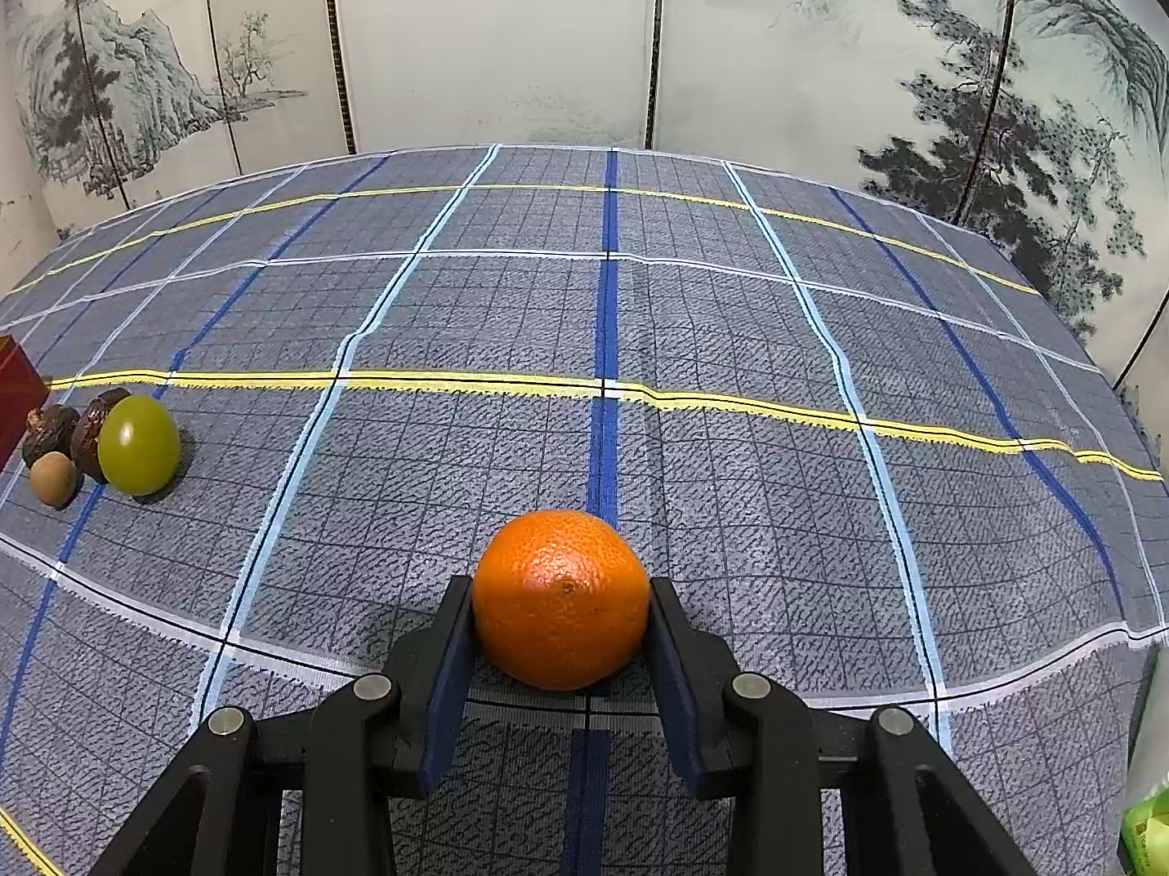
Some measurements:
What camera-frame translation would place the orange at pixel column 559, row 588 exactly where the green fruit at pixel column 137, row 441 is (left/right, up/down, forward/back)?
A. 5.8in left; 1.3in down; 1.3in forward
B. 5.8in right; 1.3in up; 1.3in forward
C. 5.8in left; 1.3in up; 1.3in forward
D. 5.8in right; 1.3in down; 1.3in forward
C. 5.8in left; 1.3in up; 1.3in forward
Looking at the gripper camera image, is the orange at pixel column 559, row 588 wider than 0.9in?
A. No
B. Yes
B. Yes
